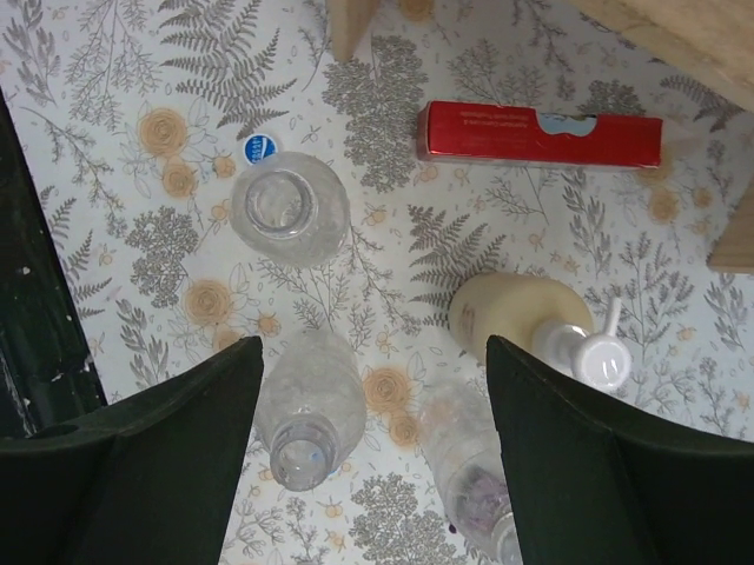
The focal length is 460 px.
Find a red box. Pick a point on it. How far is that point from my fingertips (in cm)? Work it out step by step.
Where the fingertips would meet: at (373, 347), depth ≈ 14.9 cm
Red box: at (456, 130), depth ≈ 35.1 cm
Forward = object depth - fingertip depth = 35.1 - 14.9 = 20.2 cm
Right of the fingertips ≈ 6.2 cm
Down from the fingertips ≈ -13.9 cm
Distance = √(forward² + right² + down²) = √(20.2² + 6.2² + (-13.9)²) = 25.3 cm
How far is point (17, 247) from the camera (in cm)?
38.5
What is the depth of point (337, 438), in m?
0.222
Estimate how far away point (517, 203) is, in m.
0.407
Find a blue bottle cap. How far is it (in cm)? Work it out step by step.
Pixel: (260, 146)
Edges: (243, 155), (272, 139)
Span in the image = √((272 - 243)² + (155 - 139)²) = 33 px
Physical span ≈ 2.7 cm
Distance from the camera = focal length × physical span / span in the image = 460 × 2.7 / 33 = 37.6 cm
